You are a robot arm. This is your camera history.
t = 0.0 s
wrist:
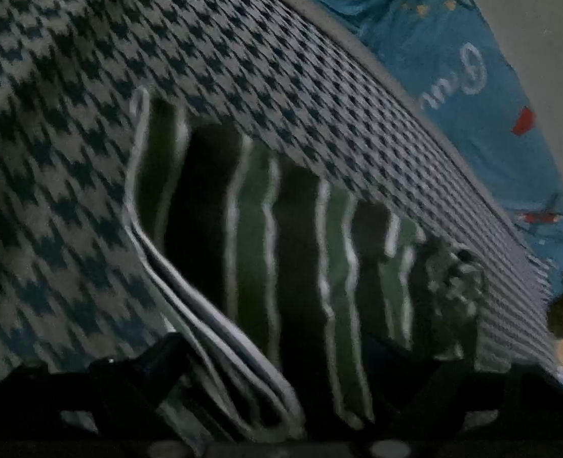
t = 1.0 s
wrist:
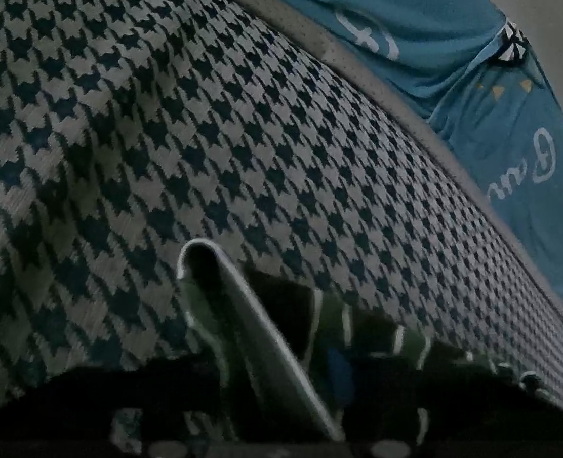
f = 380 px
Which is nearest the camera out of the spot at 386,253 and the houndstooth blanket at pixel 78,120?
The houndstooth blanket at pixel 78,120
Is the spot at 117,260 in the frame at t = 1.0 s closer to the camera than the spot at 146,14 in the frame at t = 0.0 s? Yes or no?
Yes
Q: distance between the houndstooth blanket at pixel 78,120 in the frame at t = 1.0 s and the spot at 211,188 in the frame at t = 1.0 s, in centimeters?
7.4 centimeters
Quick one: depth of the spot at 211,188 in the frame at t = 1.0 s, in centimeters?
18.6 centimeters
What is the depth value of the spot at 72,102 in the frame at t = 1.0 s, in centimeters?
14.7 centimeters
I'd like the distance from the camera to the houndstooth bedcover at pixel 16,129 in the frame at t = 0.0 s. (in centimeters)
13.5 centimeters
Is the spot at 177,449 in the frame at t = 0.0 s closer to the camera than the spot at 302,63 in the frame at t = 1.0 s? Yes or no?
Yes
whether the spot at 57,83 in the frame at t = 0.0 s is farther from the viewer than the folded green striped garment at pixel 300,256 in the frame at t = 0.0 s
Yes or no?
No
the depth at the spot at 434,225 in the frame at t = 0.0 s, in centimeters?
41.0 centimeters
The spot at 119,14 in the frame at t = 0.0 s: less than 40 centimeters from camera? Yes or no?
Yes
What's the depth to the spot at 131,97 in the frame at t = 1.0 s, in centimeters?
16.9 centimeters
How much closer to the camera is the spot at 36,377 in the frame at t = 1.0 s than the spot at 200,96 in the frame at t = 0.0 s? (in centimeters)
12.9 centimeters
